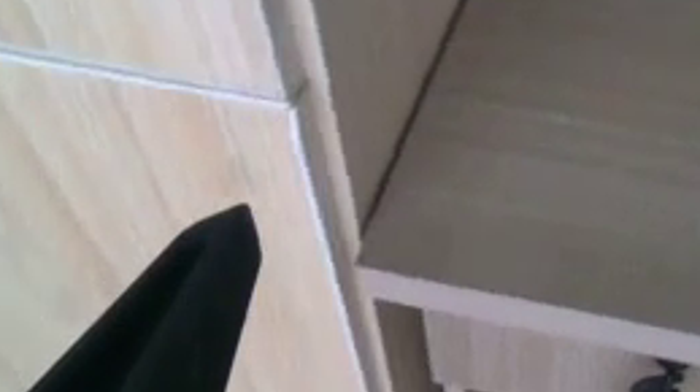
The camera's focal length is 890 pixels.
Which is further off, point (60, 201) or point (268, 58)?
Point (60, 201).
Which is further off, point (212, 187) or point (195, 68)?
Point (212, 187).
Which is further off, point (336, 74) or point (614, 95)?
Point (614, 95).
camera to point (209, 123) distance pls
0.429 metres.
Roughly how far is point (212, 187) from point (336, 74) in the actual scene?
0.096 metres.
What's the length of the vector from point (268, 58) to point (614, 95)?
0.242 metres.
